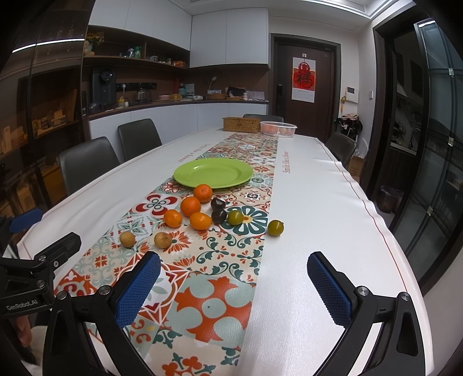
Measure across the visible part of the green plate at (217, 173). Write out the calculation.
Real size ≈ 21.6 cm
Opposite edges: (174, 173), (253, 173)
Size in the image = 253 - 174 = 79 px
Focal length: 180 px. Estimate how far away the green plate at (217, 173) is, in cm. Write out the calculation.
Depth = focal length × real size / size in the image = 180 × 21.6 / 79 = 49.2 cm
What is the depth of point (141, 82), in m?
1.463
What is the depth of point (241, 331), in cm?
15.4
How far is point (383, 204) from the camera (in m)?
1.507
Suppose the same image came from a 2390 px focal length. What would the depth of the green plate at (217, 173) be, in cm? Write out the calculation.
Depth = focal length × real size / size in the image = 2390 × 21.6 / 79 = 653.5 cm
